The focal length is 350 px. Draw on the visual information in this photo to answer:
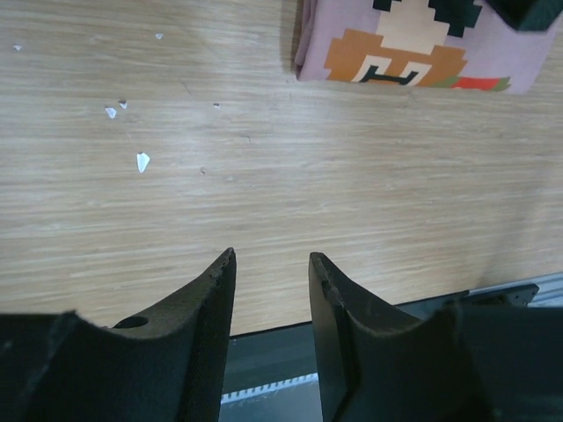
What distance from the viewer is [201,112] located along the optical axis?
0.851ft

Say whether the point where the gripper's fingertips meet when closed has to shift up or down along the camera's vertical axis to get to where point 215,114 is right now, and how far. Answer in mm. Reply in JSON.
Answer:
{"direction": "up", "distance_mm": 93}

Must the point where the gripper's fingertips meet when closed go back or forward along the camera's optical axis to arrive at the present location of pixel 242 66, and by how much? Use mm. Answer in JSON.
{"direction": "forward", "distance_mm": 102}

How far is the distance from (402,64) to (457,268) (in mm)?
343

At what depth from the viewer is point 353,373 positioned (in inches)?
2.56

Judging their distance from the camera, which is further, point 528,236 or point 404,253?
point 528,236

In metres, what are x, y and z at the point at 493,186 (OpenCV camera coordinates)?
(0.258, -0.032, 0.418)

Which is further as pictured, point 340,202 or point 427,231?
point 427,231

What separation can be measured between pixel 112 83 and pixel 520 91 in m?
0.34

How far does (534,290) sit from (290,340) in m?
0.44

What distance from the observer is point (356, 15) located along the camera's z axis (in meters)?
0.22

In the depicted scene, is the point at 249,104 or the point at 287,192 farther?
the point at 287,192

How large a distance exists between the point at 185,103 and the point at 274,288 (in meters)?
0.22

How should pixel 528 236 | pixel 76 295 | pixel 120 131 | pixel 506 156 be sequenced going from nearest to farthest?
pixel 120 131
pixel 76 295
pixel 506 156
pixel 528 236

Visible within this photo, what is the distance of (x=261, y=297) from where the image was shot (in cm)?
38.7

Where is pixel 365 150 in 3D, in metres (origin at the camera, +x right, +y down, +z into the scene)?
(0.079, -0.059, 0.327)

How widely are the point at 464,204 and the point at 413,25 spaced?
25.5 cm

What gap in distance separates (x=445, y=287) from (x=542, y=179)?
0.19 meters

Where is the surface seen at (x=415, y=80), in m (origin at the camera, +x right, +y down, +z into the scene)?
(0.102, -0.102, 0.264)

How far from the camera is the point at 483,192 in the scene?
416mm

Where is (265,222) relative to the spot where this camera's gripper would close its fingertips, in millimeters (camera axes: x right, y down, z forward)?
(-13, -9, 184)

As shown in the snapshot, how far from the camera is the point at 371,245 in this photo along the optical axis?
1.315 ft

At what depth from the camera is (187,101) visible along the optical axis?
252mm

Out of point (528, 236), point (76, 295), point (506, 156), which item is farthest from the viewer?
point (528, 236)

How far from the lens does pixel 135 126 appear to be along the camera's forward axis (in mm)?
249

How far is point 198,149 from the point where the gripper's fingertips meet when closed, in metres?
0.16

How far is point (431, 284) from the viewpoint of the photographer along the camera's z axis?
485mm
